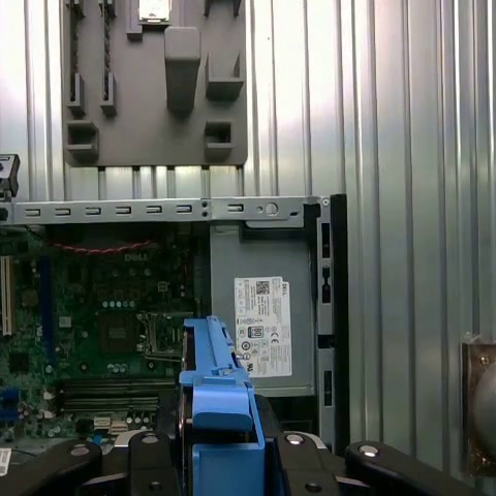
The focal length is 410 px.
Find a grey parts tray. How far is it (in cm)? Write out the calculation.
Pixel: (155, 92)
Opposite edges: (64, 83), (245, 83)
Span in the image = 245 - 64 = 181 px
Physical span ≈ 19.8 cm
Distance = focal length × physical span / span in the image = 410 × 19.8 / 181 = 44.9 cm
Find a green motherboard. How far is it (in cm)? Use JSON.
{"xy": [82, 310], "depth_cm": 45.2}
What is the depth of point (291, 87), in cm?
47.5
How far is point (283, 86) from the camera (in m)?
0.475
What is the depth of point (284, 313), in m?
0.315
